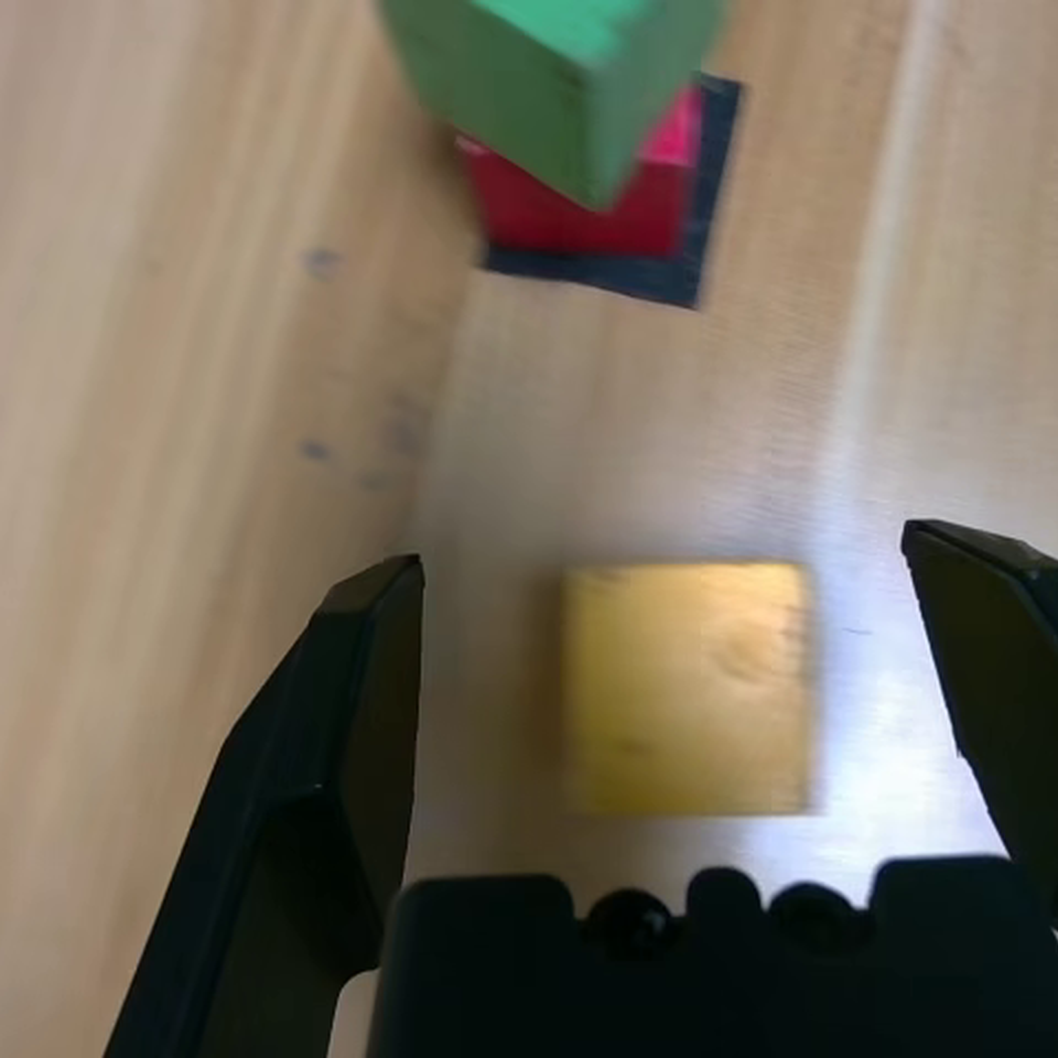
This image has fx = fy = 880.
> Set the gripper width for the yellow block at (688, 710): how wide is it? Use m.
0.039 meters.
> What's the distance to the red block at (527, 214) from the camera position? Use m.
0.176 meters.
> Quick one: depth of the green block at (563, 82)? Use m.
0.120 meters.
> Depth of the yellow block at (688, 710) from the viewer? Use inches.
5.6 inches.
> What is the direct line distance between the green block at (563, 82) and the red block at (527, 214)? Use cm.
5.7 centimeters.
